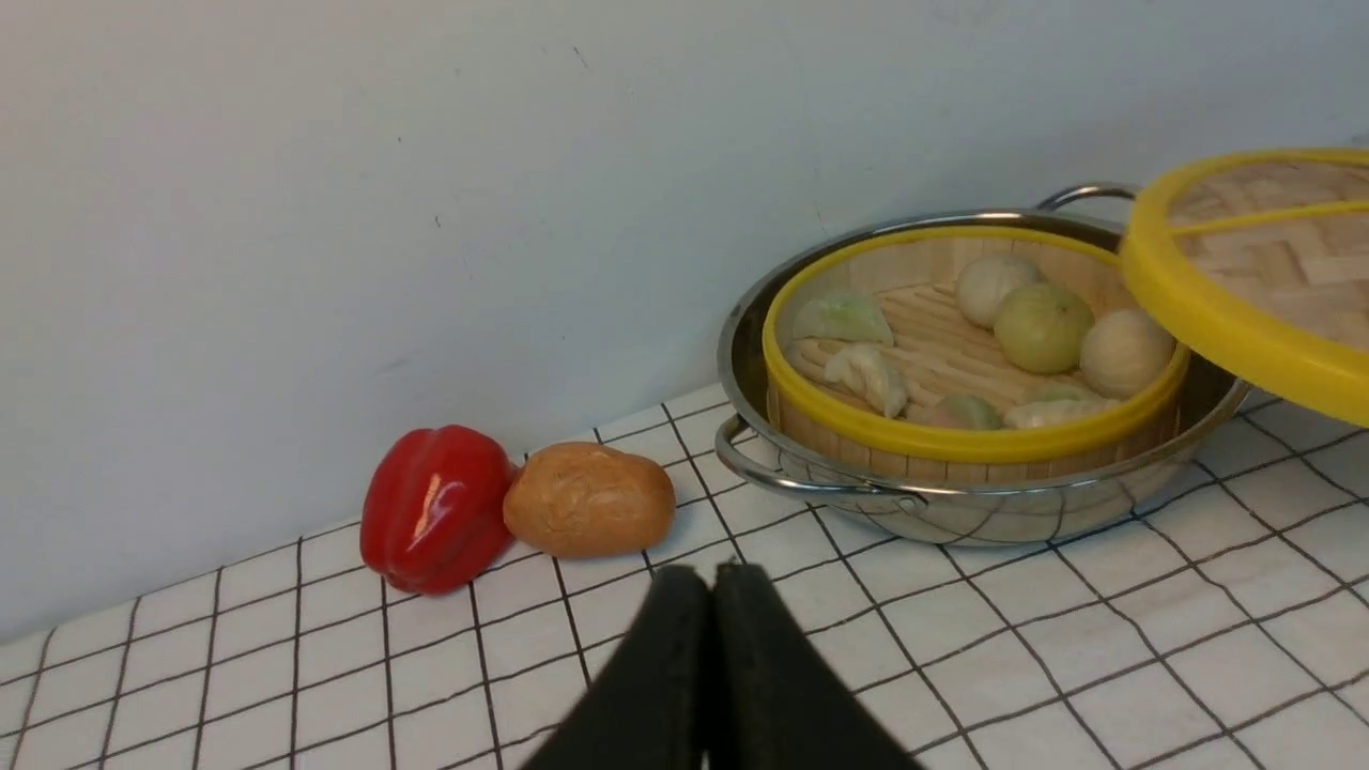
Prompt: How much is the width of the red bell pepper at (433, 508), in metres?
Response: Close to 0.076 m.

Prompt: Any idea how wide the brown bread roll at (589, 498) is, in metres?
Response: Best guess: 0.088 m.

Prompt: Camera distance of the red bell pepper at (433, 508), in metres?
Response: I'd say 0.510 m.

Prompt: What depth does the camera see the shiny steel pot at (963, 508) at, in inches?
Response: The depth is 17.7 in.

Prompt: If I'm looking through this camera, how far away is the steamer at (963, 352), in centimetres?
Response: 56.4 cm.

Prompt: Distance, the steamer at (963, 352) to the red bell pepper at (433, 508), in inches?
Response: Estimated: 12.3 in.

